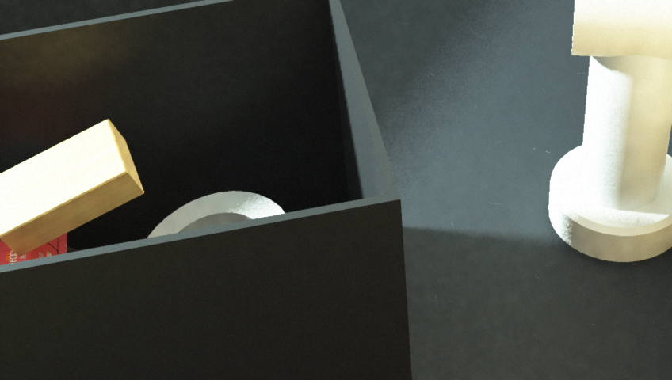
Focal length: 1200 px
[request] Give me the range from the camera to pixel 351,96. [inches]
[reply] About 28.2 inches.
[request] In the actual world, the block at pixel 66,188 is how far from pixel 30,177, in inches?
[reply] About 1.1 inches.
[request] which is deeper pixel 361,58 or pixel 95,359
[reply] Pixel 361,58.
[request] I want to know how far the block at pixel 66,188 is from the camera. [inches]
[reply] About 27.2 inches.
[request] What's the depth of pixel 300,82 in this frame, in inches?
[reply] About 31.3 inches.
